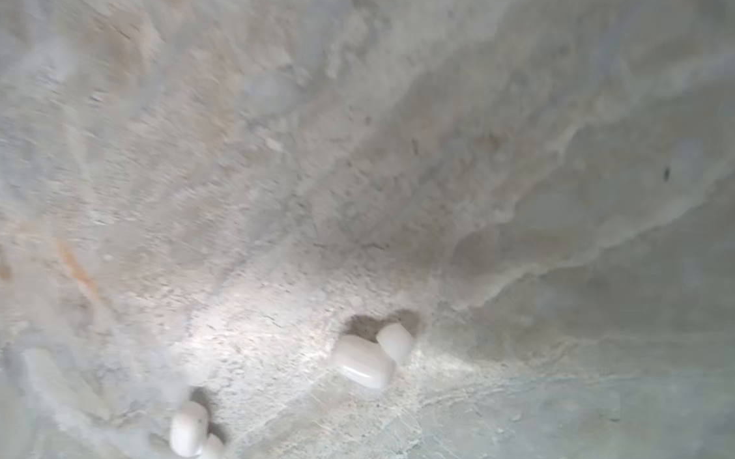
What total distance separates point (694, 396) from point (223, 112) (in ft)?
0.55

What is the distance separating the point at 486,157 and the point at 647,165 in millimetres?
40

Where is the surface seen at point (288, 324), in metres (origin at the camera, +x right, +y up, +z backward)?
(-0.030, -0.034, -0.160)

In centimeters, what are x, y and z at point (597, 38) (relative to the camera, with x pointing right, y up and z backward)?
(5.8, 4.7, -13.9)

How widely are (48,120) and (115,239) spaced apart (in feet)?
0.17

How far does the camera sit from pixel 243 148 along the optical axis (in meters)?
0.15

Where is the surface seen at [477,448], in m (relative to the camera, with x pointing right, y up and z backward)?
(0.036, -0.072, -0.160)

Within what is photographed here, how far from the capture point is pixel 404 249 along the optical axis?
0.15 meters

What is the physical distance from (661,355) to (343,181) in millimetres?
105

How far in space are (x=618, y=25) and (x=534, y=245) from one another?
5.7cm

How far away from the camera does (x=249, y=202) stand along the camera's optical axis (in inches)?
6.08

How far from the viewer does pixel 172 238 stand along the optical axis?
15.9cm

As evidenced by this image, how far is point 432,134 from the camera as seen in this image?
14.6cm

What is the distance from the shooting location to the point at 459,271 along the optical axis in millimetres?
152

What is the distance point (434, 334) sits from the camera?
156 mm

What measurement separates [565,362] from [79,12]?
203 mm

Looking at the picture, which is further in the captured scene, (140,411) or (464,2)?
(140,411)

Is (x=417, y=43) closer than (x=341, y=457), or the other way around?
(x=417, y=43)

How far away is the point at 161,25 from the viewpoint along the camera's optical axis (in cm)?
14.7

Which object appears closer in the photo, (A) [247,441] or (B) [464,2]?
(B) [464,2]

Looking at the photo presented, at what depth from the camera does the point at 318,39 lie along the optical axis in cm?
14.4
